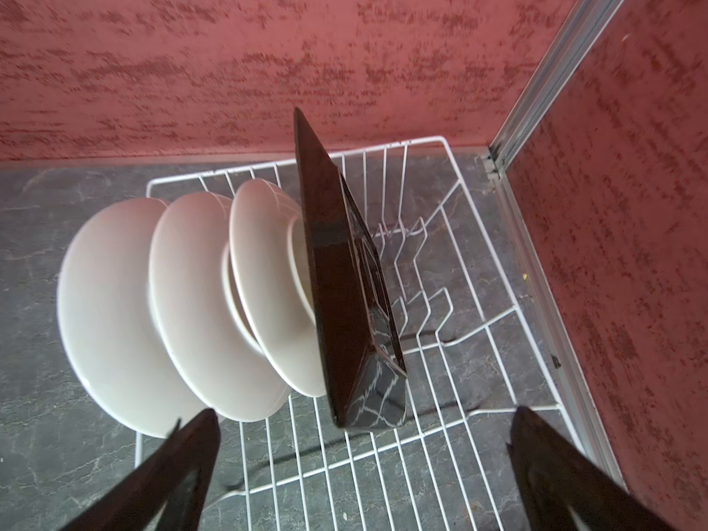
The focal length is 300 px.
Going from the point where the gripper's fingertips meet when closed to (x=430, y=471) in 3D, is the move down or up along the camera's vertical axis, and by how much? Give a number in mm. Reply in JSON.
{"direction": "down", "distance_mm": 153}

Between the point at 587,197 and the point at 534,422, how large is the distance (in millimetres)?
419

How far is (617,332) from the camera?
36.2cm

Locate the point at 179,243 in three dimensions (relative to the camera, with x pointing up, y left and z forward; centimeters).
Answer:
(1.5, 12.1, 20.9)

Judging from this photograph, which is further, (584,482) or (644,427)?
(644,427)

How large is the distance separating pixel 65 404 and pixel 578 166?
2.202 feet

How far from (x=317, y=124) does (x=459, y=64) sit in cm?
21.4

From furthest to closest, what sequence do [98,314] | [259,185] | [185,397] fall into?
[259,185], [185,397], [98,314]

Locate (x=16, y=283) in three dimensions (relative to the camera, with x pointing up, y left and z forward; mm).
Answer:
(-20, 412, 372)

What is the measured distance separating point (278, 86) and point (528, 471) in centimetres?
44.1

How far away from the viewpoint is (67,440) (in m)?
0.314

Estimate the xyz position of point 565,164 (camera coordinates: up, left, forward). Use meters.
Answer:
(0.136, -0.303, 0.419)

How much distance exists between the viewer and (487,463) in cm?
32.3

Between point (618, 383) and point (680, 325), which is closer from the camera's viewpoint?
point (680, 325)

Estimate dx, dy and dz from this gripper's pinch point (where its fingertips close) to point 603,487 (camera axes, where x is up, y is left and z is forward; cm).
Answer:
(0.5, -5.1, -3.4)

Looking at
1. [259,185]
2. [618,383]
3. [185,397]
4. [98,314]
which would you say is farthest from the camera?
[618,383]

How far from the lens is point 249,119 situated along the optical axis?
1.423ft

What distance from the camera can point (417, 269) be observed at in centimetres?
41.0

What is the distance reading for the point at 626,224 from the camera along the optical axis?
13.39 inches

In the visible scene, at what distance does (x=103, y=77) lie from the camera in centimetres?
36.1

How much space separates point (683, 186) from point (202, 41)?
522 millimetres

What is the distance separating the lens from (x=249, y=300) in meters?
0.197

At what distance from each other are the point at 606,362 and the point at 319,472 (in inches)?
14.82

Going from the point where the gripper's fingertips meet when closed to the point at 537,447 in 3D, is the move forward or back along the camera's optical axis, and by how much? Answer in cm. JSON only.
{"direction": "back", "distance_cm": 1.7}

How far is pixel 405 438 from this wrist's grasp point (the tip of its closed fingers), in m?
0.270

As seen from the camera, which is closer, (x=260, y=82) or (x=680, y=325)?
(x=680, y=325)

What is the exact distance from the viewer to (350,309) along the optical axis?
16.3 centimetres
